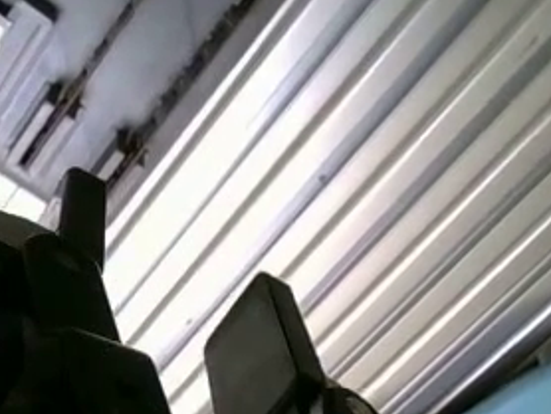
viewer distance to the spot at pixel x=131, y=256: 38.2 cm
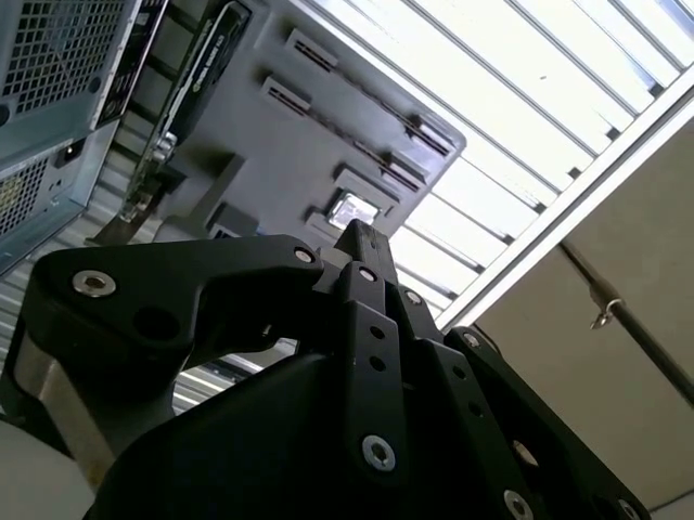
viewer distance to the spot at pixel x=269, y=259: 10.2 cm
